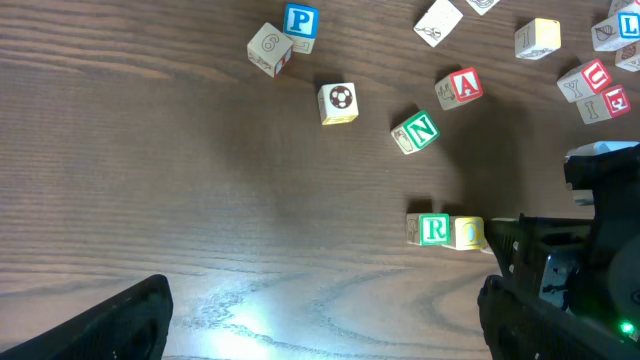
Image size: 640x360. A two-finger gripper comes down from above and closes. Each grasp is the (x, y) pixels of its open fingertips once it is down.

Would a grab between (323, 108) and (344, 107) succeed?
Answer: No

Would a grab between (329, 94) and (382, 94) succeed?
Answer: No

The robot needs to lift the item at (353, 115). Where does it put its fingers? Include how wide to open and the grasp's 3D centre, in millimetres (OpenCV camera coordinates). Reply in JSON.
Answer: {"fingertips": [[306, 110], [360, 105]], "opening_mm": 54, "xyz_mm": [11, -71, 317]}

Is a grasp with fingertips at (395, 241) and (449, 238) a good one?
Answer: Yes

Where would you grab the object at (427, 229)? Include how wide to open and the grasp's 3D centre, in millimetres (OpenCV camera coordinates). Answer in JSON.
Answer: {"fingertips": [[393, 200], [451, 251]], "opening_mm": 80, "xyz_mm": [100, 46, 324]}

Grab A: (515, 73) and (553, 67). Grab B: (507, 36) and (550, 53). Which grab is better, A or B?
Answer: B

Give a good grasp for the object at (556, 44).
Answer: [[527, 71], [530, 17]]

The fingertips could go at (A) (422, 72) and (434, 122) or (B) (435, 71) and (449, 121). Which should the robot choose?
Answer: B

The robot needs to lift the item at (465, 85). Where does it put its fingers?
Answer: [[441, 70], [452, 119]]

